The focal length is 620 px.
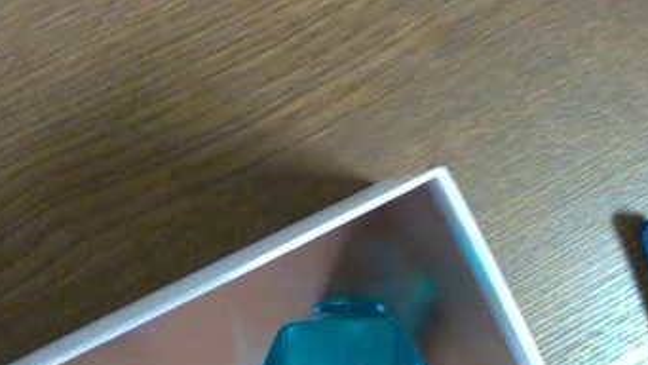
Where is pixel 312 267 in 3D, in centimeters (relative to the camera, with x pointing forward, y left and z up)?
(22.6, 0.4, -3.1)

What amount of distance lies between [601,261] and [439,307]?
0.229 feet

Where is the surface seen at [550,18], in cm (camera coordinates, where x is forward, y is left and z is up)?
(24.2, -8.9, 6.4)

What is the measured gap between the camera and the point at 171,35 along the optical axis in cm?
23.4

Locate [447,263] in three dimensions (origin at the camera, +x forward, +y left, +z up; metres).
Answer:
(0.226, -0.046, -0.030)

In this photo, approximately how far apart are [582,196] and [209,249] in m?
0.146

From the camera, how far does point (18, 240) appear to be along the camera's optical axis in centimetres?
22.6

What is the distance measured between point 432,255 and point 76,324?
132mm

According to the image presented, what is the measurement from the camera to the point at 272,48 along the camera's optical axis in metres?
0.235

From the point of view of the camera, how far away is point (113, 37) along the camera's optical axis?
23.3cm

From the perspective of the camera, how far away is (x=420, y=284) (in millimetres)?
226

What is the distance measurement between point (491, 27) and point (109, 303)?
0.177m

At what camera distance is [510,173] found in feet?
0.779

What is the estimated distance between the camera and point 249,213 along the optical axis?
231mm

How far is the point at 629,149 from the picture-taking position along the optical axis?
0.789ft

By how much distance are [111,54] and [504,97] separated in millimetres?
148

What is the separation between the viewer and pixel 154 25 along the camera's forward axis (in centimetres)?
23.4

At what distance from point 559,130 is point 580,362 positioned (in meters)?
0.092
